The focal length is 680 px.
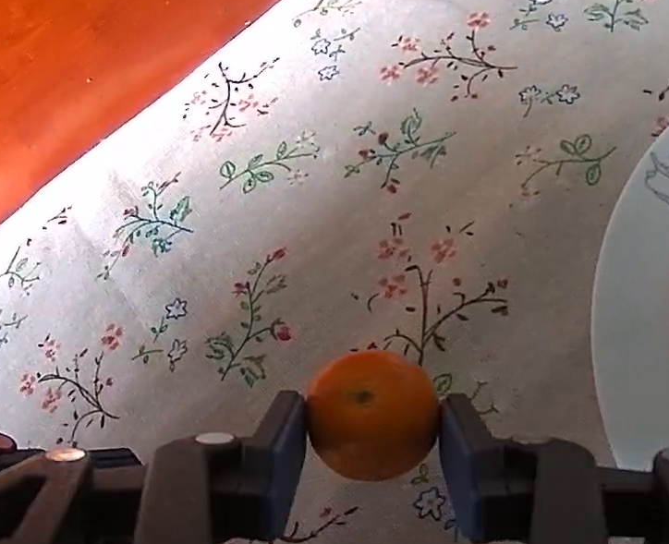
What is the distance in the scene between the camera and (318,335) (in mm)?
229

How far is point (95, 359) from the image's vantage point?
0.26 m

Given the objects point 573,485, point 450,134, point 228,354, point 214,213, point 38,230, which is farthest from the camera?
point 38,230

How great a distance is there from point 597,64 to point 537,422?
0.15 metres

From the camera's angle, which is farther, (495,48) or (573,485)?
(495,48)

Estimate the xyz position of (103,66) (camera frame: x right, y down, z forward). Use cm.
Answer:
(-12.1, -10.5, 33.3)

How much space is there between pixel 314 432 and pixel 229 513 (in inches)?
1.86

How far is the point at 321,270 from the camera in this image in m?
0.24

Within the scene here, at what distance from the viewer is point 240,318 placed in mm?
244

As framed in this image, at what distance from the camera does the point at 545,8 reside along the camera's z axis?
10.87 inches

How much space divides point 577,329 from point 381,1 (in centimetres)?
20.0

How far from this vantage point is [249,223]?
10.72 inches

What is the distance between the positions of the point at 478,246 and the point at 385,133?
0.241ft

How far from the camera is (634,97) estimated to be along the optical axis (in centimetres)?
23.0

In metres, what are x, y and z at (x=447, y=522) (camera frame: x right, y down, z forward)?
(0.030, 0.068, 0.177)

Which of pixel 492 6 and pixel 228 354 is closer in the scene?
pixel 228 354

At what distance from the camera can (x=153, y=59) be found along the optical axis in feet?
1.13

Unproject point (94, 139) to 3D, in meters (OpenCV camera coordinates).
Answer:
(-0.131, -0.071, 0.355)

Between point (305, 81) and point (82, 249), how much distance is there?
0.422ft

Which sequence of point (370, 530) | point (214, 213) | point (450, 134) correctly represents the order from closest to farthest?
point (370, 530) → point (450, 134) → point (214, 213)

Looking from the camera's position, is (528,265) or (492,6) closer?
(528,265)

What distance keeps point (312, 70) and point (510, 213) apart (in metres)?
0.14

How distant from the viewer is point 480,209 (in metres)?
0.23
